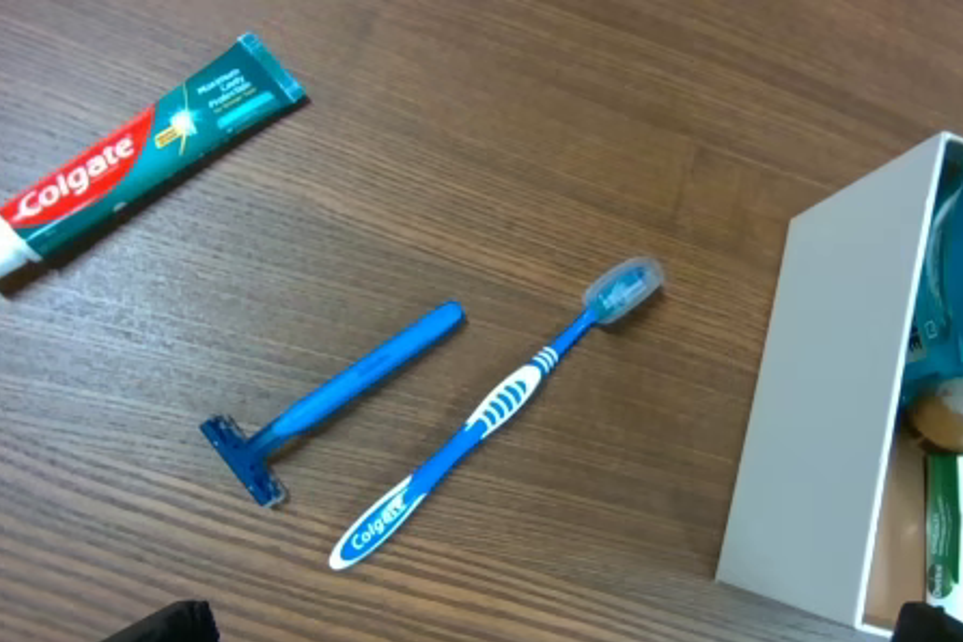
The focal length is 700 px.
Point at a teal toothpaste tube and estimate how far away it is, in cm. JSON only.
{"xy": [242, 89], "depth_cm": 28.6}
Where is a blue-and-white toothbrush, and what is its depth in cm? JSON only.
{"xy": [634, 278], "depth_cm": 31.0}
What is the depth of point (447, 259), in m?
0.310
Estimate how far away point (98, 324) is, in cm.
27.2
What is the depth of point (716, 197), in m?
0.347
